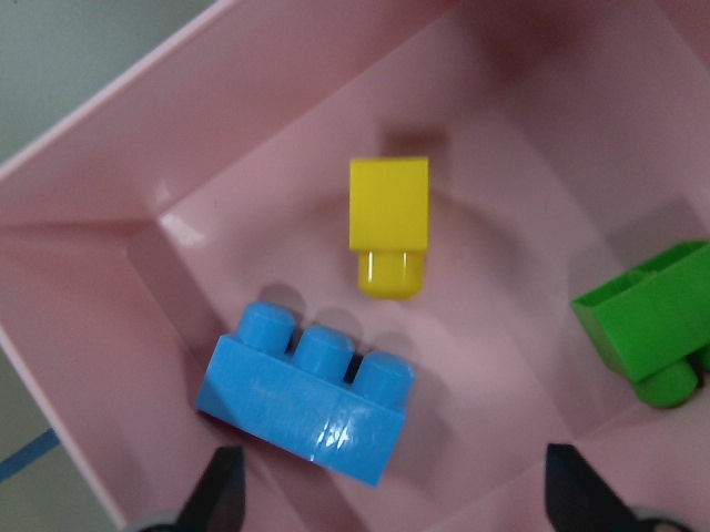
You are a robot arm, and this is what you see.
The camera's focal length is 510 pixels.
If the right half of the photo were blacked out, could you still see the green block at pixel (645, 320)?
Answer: No
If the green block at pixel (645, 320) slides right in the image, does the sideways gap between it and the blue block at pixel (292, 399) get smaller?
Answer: No
